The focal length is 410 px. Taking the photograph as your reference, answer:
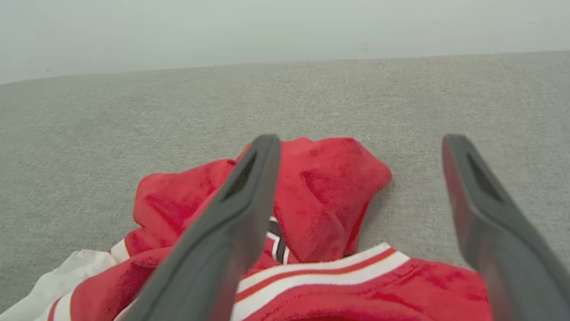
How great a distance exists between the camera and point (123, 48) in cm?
78.9

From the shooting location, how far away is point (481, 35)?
0.571m

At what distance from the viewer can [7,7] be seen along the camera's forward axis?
80.8 cm

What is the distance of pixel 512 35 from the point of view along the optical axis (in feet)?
1.820

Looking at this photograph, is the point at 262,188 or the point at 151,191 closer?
the point at 262,188

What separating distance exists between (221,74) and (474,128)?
321mm

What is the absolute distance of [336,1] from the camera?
60.8 cm

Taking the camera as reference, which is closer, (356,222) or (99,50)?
(356,222)

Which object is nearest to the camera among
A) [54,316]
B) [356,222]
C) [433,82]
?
[54,316]

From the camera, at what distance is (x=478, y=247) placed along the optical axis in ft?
0.263

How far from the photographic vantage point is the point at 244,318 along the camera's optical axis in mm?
191

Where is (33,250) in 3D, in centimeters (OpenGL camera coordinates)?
(-18.5, -6.5, -34.0)

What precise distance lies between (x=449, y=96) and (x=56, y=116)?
442 mm

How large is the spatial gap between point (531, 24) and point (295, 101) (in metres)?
0.395

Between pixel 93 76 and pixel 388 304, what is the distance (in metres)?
0.589

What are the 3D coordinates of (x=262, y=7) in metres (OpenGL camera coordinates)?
(-0.037, 0.245, -0.653)

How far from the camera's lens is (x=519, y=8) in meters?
0.528

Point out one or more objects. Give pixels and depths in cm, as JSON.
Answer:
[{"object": "jersey", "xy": [326, 178], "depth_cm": 24.6}]
